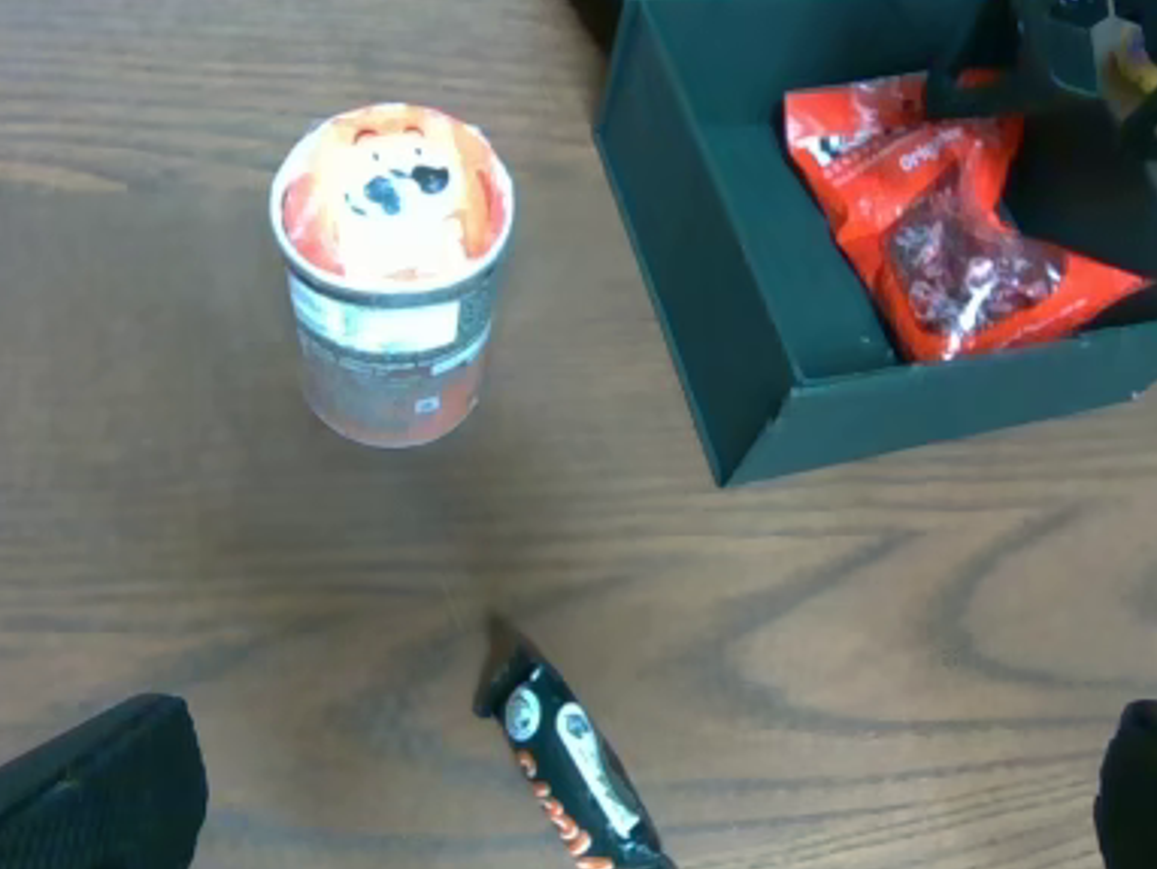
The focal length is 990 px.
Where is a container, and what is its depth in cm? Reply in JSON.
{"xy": [389, 201], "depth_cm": 29.1}
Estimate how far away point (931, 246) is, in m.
0.415
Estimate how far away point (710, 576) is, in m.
0.360
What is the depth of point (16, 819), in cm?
7.0
